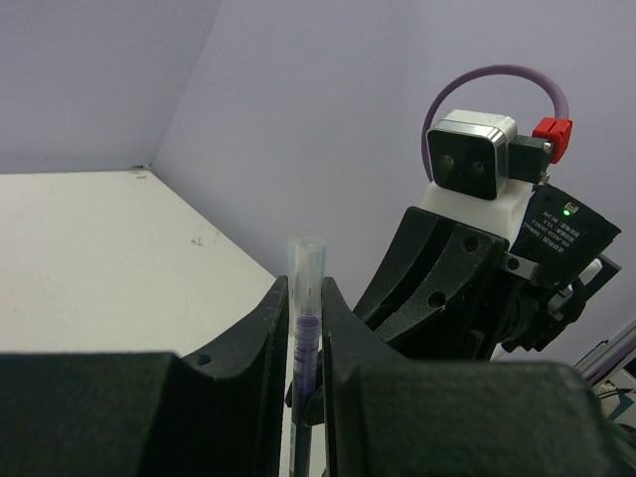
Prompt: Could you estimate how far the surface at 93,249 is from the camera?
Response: 62.1 centimeters

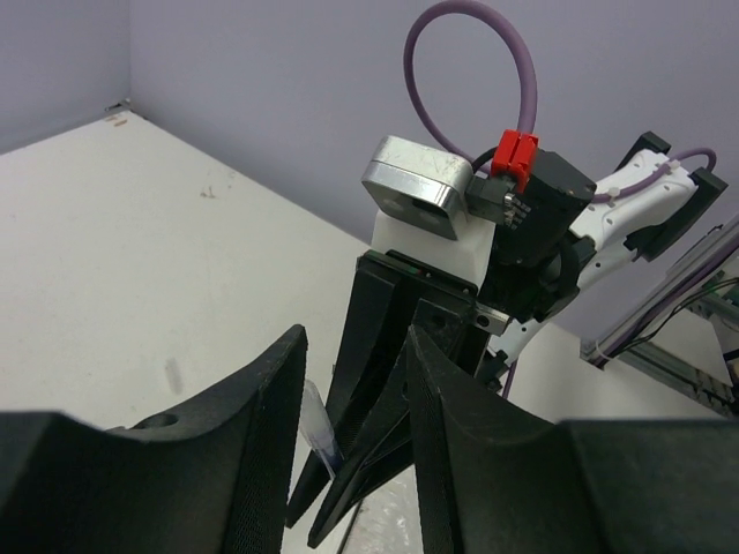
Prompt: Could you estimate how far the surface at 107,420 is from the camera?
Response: 47.5 centimeters

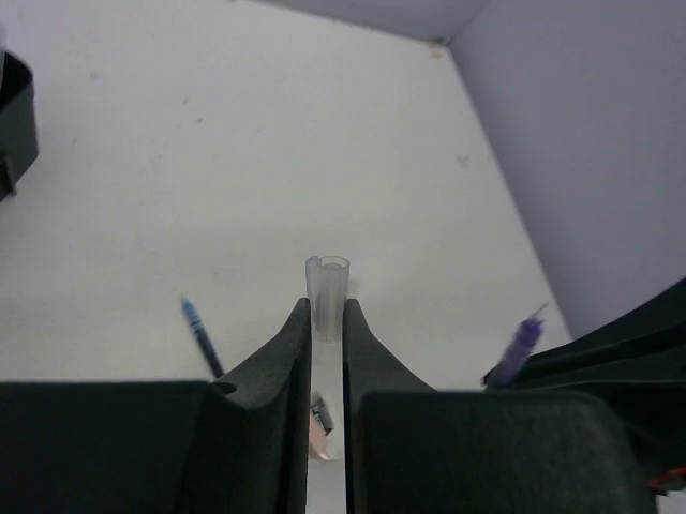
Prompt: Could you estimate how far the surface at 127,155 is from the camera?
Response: 41.4 centimeters

